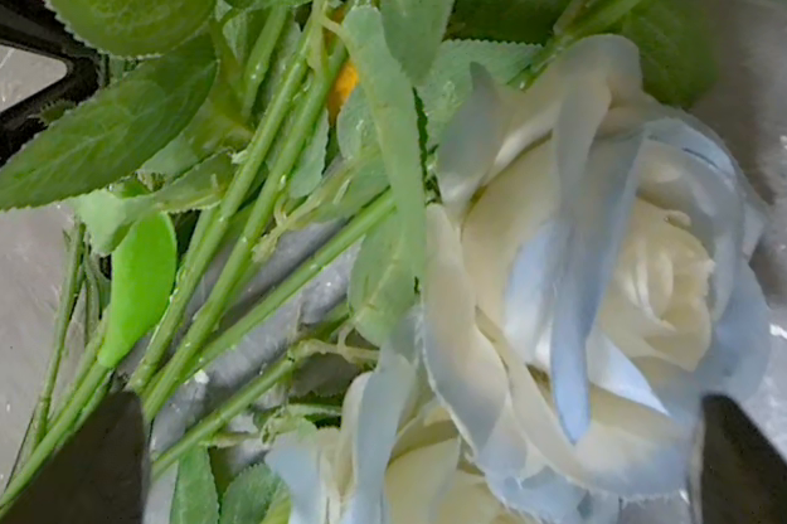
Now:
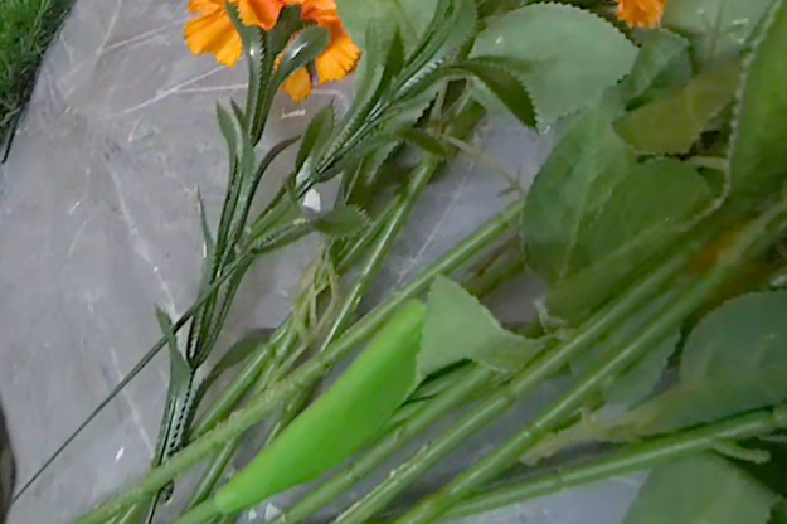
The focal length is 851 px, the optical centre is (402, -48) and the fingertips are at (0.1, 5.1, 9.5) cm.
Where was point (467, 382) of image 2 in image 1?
[204, 221]
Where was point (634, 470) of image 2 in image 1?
[359, 236]
